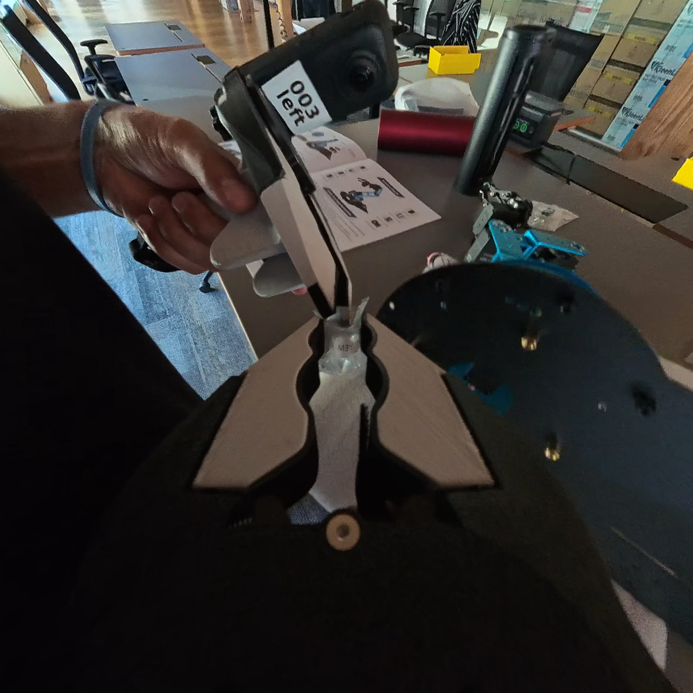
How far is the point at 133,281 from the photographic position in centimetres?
185.5

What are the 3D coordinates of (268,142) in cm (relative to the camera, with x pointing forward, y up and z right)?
(13.3, 9.4, -3.6)

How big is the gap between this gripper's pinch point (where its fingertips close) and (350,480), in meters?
0.134

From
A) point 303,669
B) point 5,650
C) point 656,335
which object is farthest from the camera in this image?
point 656,335

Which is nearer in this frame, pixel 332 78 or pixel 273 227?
pixel 273 227

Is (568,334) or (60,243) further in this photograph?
(60,243)

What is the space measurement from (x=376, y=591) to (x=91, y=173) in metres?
0.258

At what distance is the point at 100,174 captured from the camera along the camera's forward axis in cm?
18.2

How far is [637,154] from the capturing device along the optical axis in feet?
6.260

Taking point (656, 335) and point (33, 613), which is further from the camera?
point (656, 335)

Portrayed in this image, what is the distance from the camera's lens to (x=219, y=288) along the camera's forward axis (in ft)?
5.996

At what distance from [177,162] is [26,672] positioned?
25.9 cm

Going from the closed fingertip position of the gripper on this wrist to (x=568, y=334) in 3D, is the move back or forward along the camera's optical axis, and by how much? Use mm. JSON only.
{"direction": "back", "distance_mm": 19}

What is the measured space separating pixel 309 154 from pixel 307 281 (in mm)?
502

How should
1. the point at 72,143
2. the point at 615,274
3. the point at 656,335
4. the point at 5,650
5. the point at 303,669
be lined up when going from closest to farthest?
the point at 303,669
the point at 5,650
the point at 72,143
the point at 656,335
the point at 615,274

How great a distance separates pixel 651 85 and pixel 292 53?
14.823 ft

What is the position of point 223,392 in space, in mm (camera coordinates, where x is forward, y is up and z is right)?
(87, -14, -37)

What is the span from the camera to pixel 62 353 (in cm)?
16.0

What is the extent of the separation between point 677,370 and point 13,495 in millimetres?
494

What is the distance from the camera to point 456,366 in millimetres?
185

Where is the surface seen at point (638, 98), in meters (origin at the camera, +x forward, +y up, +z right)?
(2.849, 2.431, 2.863)

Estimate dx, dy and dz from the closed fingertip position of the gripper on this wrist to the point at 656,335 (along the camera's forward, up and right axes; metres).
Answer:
(0.157, -0.003, 0.330)

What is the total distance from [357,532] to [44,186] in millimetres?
275

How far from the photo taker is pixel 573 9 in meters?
3.006

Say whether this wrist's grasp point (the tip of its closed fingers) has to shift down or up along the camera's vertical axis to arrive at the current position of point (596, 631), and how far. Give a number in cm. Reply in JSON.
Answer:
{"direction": "down", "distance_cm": 5.8}

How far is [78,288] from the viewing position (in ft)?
0.657

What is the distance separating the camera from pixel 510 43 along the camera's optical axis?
33.6 cm
